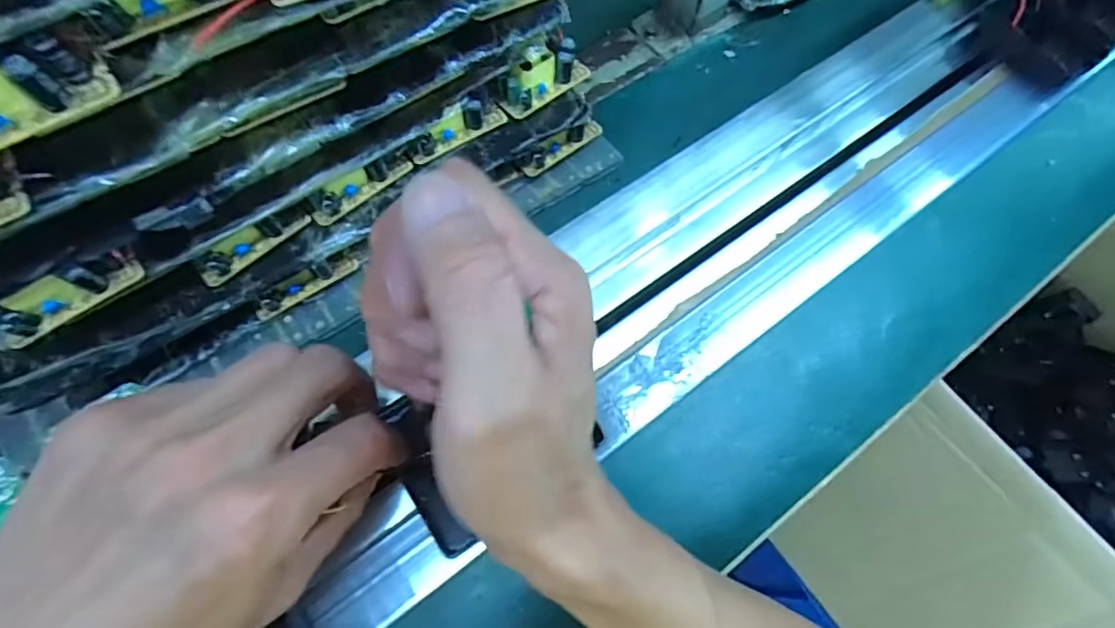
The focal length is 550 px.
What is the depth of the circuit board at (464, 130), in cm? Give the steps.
Edges: (408, 154), (499, 107)
Actual size ~ 6.1 cm
Size in pixels = sqrt((499 - 408)**2 + (154 - 107)**2) = 102 px
Distance = focal length * actual size / size in pixels = 550 * 6.1 / 102 = 32.9 cm
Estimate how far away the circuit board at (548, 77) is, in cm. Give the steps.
Edges: (497, 103), (573, 54)
Actual size ~ 5.7 cm
Size in pixels = sqrt((573 - 497)**2 + (103 - 54)**2) = 90 px
Distance = focal length * actual size / size in pixels = 550 * 5.7 / 90 = 34.8 cm
